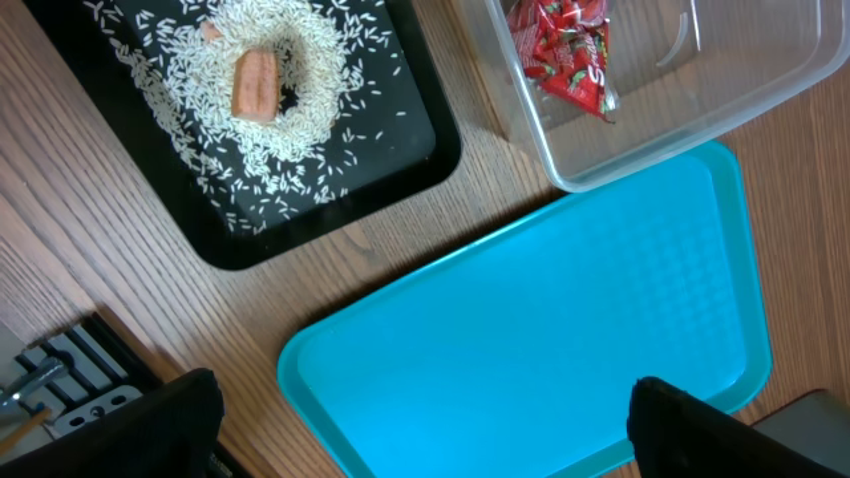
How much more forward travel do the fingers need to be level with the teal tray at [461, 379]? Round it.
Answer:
22 centimeters
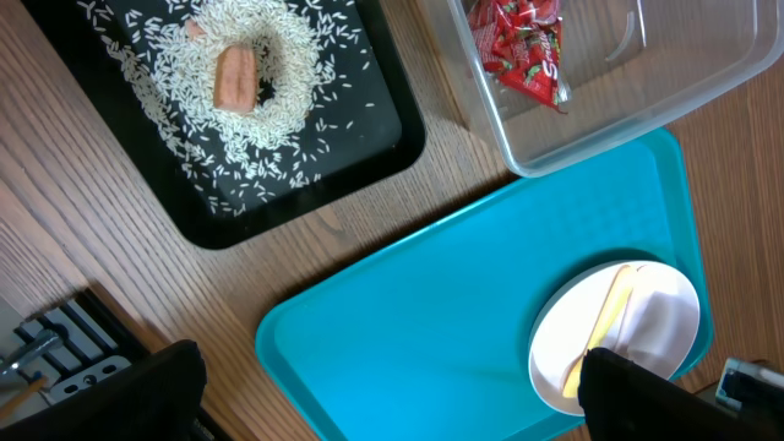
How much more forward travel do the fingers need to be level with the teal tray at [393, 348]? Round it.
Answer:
22 centimeters
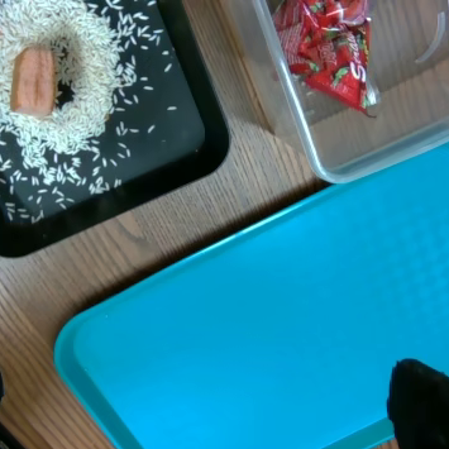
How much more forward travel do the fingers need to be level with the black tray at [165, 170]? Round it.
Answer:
23 centimeters
